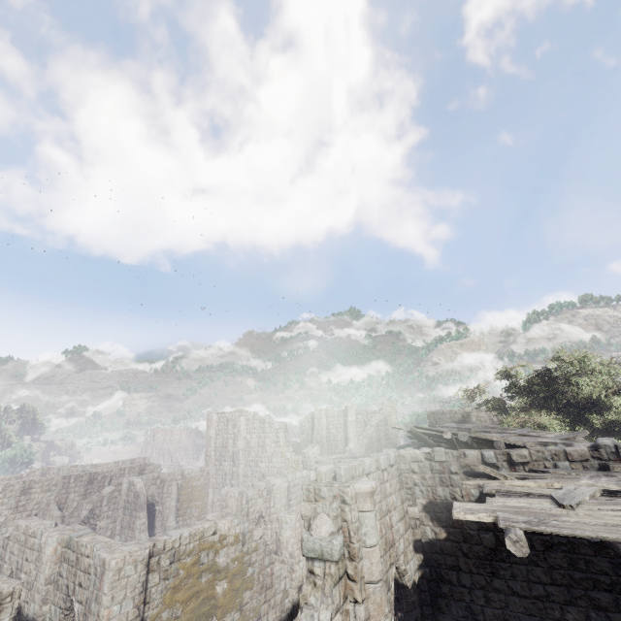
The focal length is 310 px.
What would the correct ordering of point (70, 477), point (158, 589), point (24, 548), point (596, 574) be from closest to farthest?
1. point (596, 574)
2. point (158, 589)
3. point (24, 548)
4. point (70, 477)

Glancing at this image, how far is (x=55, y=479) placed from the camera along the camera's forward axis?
2761 centimetres

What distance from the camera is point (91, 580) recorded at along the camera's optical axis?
10.9 meters

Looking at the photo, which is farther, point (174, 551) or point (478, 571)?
point (174, 551)

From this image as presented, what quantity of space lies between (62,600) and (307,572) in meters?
12.7

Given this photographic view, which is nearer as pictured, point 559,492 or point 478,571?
point 559,492

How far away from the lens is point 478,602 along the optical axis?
9.96m

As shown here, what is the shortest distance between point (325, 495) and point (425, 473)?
20.0ft

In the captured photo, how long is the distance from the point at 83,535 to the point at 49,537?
1712 millimetres

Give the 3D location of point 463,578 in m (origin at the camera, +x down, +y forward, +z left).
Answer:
(8.90, 10.30, -5.07)

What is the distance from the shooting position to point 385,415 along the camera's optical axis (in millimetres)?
34156

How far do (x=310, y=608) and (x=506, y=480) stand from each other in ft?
19.6

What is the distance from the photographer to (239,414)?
1431 inches

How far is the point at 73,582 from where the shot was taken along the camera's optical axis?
479 inches

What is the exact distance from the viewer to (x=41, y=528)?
584 inches

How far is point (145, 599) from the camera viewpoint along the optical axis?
11352mm

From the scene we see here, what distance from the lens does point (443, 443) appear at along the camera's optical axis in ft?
50.3

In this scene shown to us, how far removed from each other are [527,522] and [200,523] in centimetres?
1364

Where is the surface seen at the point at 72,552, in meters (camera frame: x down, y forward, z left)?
(9.95, 12.77, 9.79)

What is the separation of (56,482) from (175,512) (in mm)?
10900

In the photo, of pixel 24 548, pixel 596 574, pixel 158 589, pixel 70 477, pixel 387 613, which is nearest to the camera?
pixel 387 613

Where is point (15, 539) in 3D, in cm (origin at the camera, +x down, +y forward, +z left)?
(1180, 1603, 1525)

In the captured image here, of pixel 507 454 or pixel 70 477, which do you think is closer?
pixel 507 454
